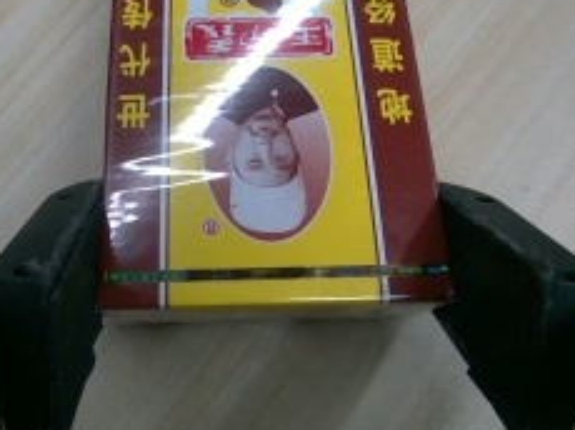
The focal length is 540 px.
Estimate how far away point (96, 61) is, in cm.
13.6
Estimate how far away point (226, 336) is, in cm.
11.6
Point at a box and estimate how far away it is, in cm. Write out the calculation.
Pixel: (273, 213)
Edges: (108, 101), (421, 101)
Apparent size = 421 − 108 = 313 px
Physical size ≈ 5.1 cm
Depth = focal length × physical size / apparent size = 540 × 5.1 / 313 = 8.8 cm
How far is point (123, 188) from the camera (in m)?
0.09
